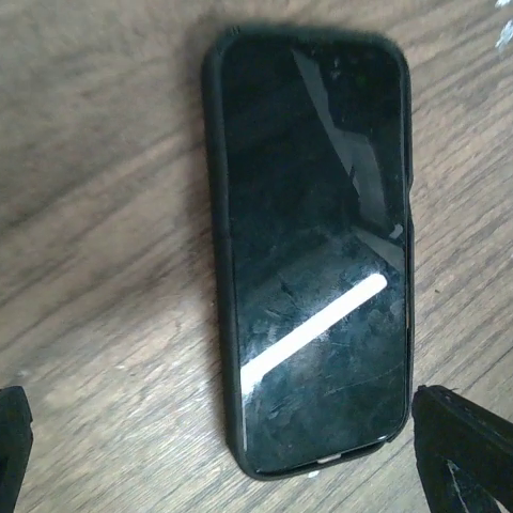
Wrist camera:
Judging from the image, the phone is about 15.2 centimetres long.
The real-world distance between the phone seen at <306, 106> and the black case seen at <306, 34> is approximately 2.3 centimetres.
In camera coordinates, the phone has a depth of 13.5 centimetres.
